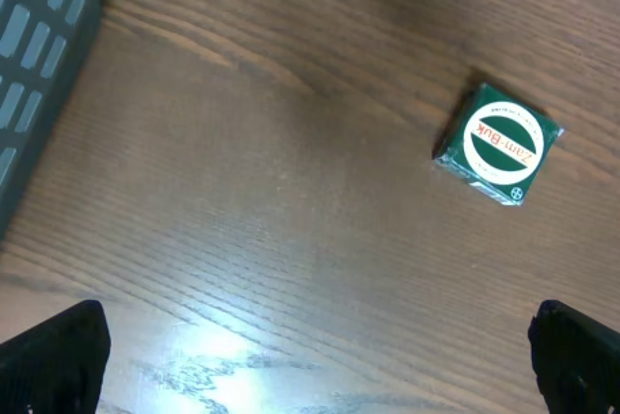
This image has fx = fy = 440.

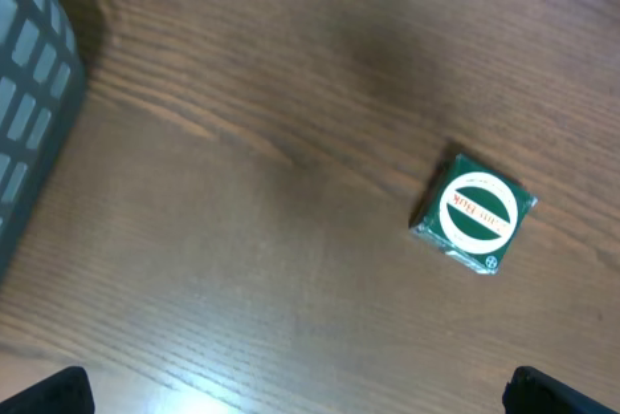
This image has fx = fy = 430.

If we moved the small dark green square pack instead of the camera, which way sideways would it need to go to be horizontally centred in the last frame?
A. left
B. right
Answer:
A
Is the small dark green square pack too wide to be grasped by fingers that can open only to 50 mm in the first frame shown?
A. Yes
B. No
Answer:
A
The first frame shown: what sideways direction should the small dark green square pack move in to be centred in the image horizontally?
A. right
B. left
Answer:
B
